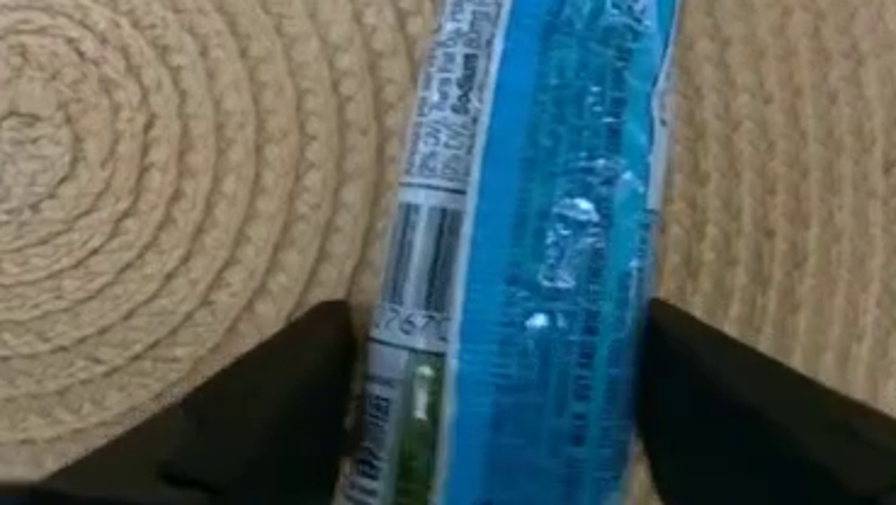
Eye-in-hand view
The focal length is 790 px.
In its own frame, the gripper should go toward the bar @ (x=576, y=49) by 1 centimeter right and 4 centimeters up.
